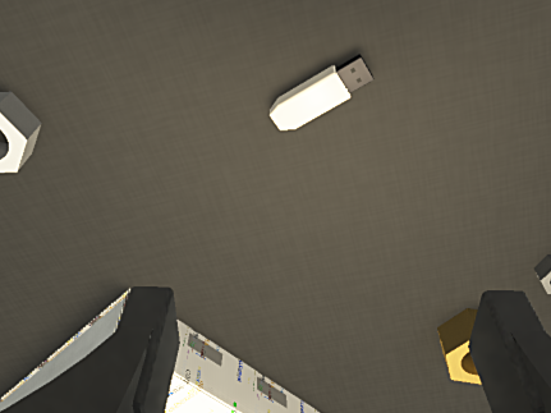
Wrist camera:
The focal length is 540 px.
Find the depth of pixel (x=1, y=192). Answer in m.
0.271
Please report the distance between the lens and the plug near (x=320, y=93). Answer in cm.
22.7
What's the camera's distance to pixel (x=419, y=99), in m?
0.238
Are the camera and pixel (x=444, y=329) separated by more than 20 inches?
Nope
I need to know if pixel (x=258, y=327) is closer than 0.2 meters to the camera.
Nope
